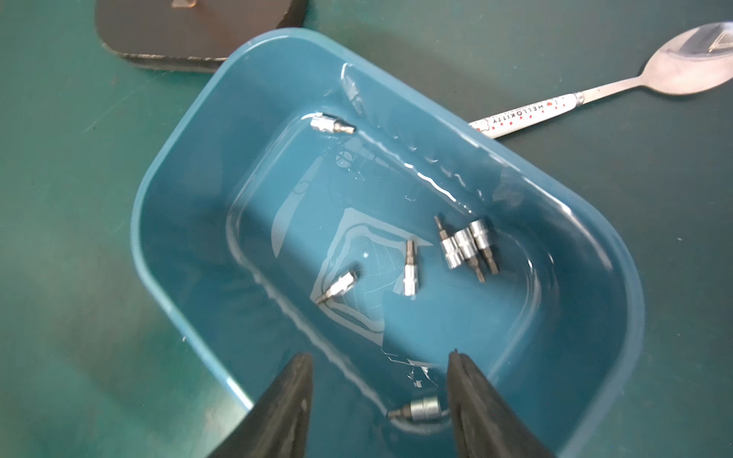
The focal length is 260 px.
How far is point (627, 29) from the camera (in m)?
0.18
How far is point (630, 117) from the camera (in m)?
0.17
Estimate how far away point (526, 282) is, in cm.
16.6
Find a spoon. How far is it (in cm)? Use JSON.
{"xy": [668, 73], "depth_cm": 16.7}
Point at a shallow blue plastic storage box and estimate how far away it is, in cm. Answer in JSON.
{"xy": [271, 204], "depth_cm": 20.8}
